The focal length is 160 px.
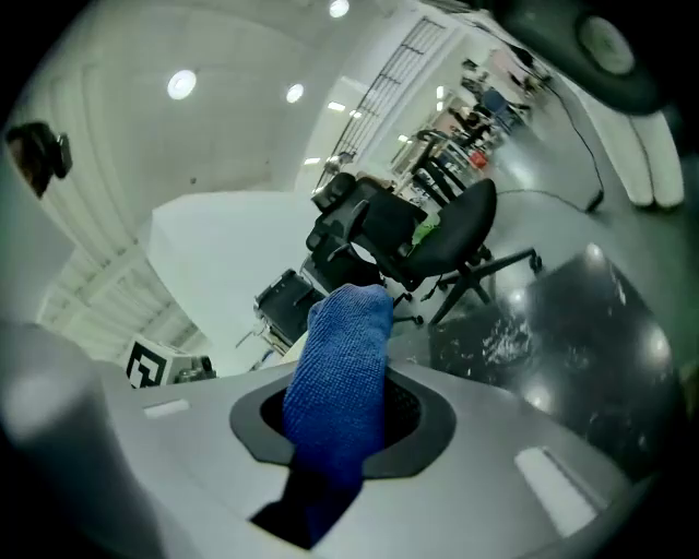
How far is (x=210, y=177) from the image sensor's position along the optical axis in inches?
140.39

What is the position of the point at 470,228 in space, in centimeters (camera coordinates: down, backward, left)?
(-14.6, -41.7, -36.2)

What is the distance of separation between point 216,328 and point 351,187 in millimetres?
1401

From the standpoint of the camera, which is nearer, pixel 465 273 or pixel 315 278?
pixel 465 273

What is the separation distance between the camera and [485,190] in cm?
46.6

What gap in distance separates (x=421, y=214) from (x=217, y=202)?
309.8 cm

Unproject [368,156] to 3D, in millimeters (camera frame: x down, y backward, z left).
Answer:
(-3740, -4415, -615)

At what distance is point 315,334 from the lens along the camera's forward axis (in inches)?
2.95

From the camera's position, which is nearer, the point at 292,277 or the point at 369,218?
the point at 369,218

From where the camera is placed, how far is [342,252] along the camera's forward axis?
1.005 metres

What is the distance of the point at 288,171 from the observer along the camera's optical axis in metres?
5.626

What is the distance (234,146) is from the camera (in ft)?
11.262

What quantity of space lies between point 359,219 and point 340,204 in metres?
0.613

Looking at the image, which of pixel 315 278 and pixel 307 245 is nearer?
pixel 307 245

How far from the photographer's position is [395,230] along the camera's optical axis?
2.972 ft

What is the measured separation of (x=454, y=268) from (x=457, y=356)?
38.7cm

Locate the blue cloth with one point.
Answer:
(341, 361)

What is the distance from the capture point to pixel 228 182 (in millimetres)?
4212
